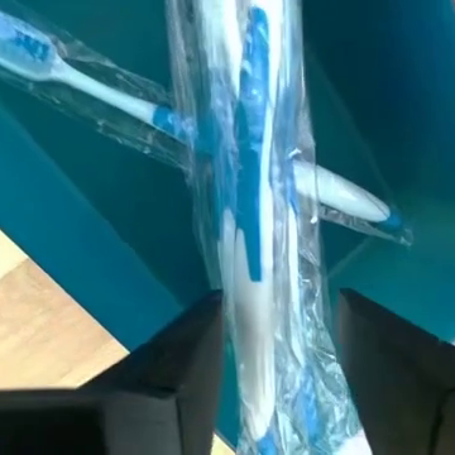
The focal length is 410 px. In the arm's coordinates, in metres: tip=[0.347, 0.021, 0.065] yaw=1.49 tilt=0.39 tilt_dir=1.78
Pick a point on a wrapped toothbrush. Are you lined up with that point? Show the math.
Wrapped toothbrush: at (262, 367)
Spot straight below the gripper: (277, 303)
Offset right in the picture ≈ -0.008 m
Offset up in the picture ≈ -0.013 m
Picture right, in the arm's axes = (cos(yaw), sin(yaw)) = (cos(1.49), sin(1.49)) = (0.081, 0.997)
Picture up, in the arm's axes = (-sin(yaw), cos(yaw)) = (-0.997, 0.081)
Move = offset right × picture right + offset up × picture up = -0.008 × (0.081, 0.997) + (-0.013) × (-0.997, 0.081) = (0.012, -0.009) m
Goal = tip + move = (0.347, 0.021) + (0.012, -0.009) = (0.359, 0.012) m
Length of the move = √(0.012² + (-0.009)²) = 0.015 m
Lined up (within 0.02 m)? 0.015 < 0.02, so yes
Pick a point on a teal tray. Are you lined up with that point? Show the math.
Teal tray: at (22, 190)
Spot straight below the gripper: (277, 303)
Offset right in the picture ≈ -0.062 m
Offset up in the picture ≈ 0.030 m
Picture right, in the arm's axes = (cos(yaw), sin(yaw)) = (cos(1.49), sin(1.49)) = (0.081, 0.997)
Picture up, in the arm's axes = (-sin(yaw), cos(yaw)) = (-0.997, 0.081)
Move = offset right × picture right + offset up × picture up = -0.062 × (0.081, 0.997) + 0.030 × (-0.997, 0.081) = (-0.035, -0.059) m
Goal = tip + move = (0.347, 0.021) + (-0.035, -0.059) = (0.312, -0.038) m
Length of the move = √((-0.035)² + (-0.059)²) = 0.069 m
Lined up (within 0.02 m)? 0.069 ≥ 0.02, so no
